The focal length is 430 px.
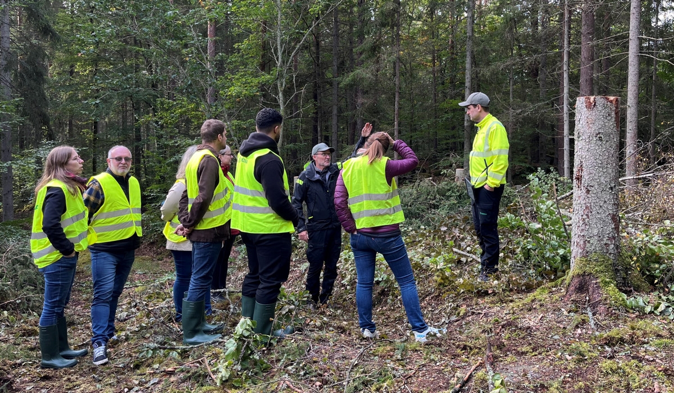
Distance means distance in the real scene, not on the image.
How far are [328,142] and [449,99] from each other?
809 centimetres

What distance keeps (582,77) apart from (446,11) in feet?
21.4

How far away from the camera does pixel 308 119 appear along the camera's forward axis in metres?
23.6

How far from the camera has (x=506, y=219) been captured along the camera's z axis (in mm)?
5516

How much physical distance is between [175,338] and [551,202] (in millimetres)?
4483

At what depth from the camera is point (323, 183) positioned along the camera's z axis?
550 centimetres

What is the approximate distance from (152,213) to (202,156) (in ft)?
39.1

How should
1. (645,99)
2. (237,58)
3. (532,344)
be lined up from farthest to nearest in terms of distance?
(645,99) > (237,58) > (532,344)

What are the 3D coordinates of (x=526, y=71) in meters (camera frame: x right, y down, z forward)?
(9.54, -6.31, 21.67)

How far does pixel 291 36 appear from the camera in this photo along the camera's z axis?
14023mm

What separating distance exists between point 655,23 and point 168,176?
19.2 m

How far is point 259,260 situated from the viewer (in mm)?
3881

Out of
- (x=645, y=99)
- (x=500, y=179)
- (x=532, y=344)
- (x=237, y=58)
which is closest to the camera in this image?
(x=532, y=344)

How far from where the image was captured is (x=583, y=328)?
364 centimetres

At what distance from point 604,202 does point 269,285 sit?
3206 mm

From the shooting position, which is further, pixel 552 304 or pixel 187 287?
pixel 187 287

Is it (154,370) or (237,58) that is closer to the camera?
(154,370)

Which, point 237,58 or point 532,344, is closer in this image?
point 532,344

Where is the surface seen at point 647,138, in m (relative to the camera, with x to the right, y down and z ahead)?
(13.07, -2.45, 18.09)

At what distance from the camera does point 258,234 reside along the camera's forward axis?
3820mm

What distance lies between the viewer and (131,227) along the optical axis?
448 cm

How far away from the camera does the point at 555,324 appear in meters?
3.80

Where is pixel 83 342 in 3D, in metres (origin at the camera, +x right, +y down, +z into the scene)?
(-2.94, 1.70, 4.98)
